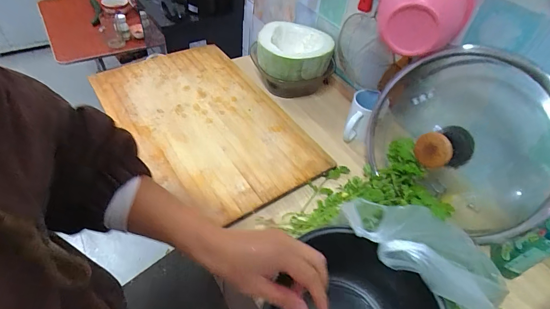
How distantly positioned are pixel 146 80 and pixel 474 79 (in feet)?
2.399

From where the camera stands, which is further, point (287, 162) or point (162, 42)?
point (162, 42)

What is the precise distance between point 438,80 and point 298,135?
12.04 inches

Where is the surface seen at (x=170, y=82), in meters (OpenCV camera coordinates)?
(-0.267, -0.185, 0.805)

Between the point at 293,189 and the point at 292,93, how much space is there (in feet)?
1.036

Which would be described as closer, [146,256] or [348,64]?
[348,64]

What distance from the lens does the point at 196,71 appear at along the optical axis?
0.846 meters

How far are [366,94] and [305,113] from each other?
15.4 cm

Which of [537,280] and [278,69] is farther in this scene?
[278,69]

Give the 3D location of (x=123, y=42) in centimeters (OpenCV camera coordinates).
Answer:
(-68.7, -51.0, 142.8)

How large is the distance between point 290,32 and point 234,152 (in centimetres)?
42.4

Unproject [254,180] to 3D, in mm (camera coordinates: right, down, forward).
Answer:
(-42, 51, 624)

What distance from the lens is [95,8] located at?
62.21 inches

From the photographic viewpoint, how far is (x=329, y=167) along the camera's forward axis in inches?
26.20

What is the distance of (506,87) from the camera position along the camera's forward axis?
0.551m

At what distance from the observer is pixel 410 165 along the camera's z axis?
540mm

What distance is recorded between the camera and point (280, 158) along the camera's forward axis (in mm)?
664

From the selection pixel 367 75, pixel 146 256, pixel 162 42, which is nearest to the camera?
pixel 367 75

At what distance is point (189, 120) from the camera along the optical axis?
2.379ft

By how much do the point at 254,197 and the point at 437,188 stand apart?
1.091 feet

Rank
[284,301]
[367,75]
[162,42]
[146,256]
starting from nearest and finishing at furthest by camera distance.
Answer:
[284,301], [367,75], [146,256], [162,42]

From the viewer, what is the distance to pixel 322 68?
2.574ft

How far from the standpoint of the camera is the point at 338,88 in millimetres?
874
